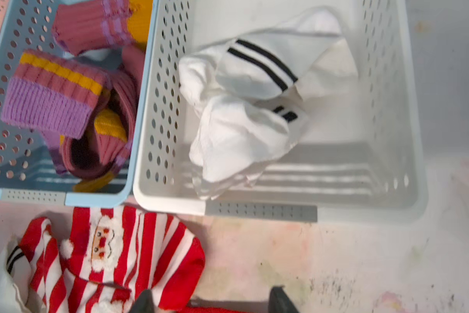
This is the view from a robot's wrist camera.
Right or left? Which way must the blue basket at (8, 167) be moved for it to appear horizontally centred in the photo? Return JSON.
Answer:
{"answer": "right"}
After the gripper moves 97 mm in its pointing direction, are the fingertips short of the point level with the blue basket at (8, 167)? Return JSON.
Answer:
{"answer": true}
